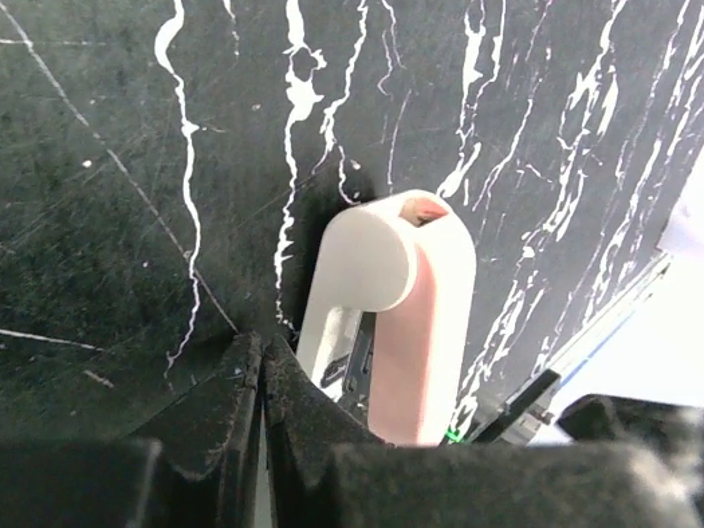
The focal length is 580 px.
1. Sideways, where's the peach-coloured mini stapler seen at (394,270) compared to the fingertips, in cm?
3.1cm right
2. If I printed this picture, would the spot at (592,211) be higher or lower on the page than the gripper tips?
higher
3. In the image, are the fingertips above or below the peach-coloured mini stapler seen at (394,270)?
below
